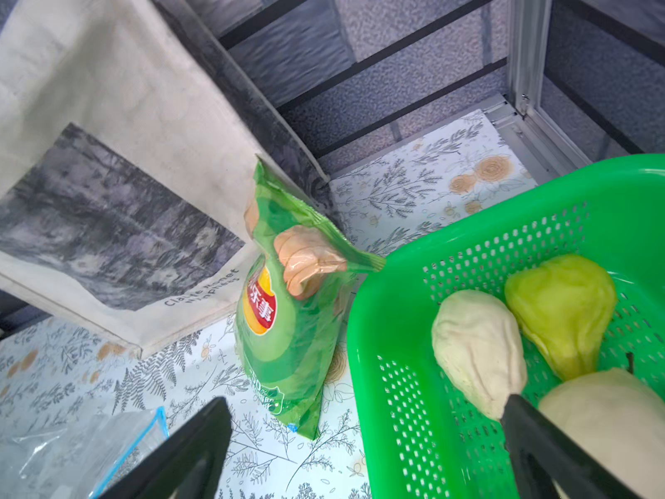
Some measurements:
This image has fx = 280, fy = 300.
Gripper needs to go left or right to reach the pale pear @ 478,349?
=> Right
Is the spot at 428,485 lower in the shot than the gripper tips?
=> Yes
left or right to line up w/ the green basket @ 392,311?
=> Right
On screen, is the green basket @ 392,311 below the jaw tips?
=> No
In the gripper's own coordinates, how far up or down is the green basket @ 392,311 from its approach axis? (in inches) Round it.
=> 2 inches down
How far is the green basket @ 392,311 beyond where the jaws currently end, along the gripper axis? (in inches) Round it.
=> 5 inches
